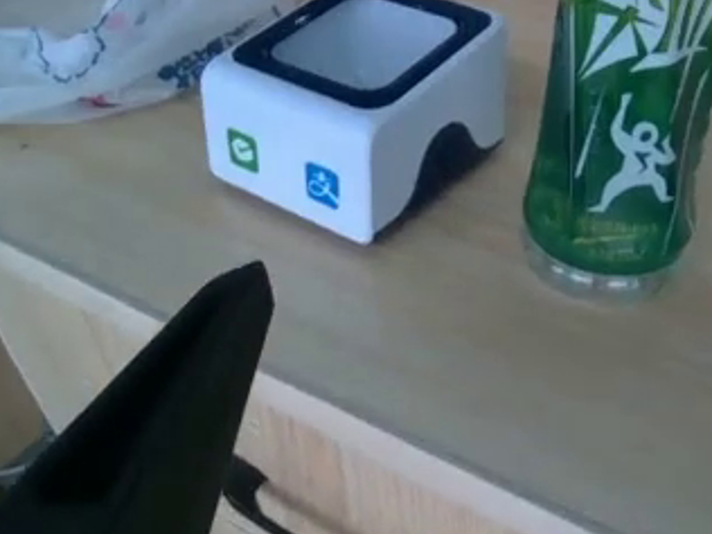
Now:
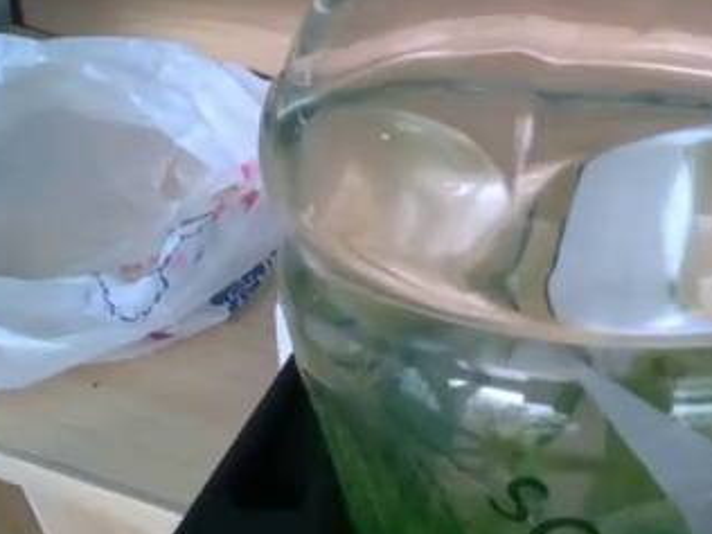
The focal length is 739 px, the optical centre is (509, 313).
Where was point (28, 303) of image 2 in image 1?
out of view
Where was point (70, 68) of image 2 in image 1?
out of view
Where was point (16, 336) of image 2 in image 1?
out of view
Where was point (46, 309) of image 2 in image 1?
out of view
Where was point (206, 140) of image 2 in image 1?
out of view
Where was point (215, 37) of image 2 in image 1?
out of view
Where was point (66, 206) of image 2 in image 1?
out of view
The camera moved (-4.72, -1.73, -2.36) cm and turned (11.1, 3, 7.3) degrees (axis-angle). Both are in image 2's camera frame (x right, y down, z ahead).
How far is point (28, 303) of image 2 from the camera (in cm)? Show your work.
In image 1: out of view, so can't triangulate
Depth by eye: about 36.9 cm
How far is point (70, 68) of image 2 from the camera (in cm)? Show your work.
In image 1: out of view, so can't triangulate
Depth by eye: about 49.9 cm
